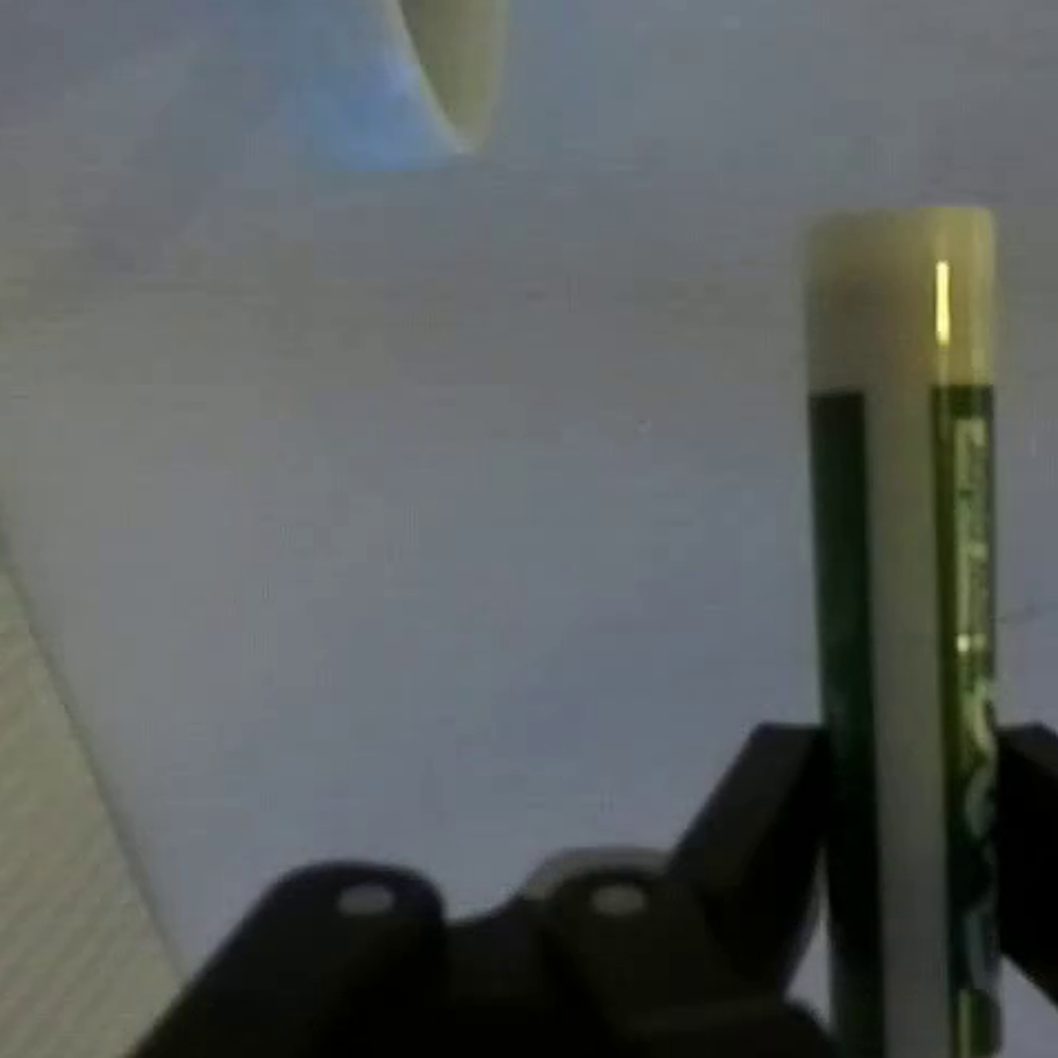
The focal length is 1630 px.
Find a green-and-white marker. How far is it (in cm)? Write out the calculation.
Position in the image: (899, 265)
Edge pixels: (823, 689), (992, 688)
Apparent span = sqrt((992 - 823)**2 + (689 - 688)**2) = 169 px
Physical span ~ 1.5 cm
Depth = focal length * physical span / apparent span = 1630 * 1.5 / 169 = 14.5 cm
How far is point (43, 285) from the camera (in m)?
0.304
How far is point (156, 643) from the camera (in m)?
0.325
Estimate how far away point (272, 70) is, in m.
0.283
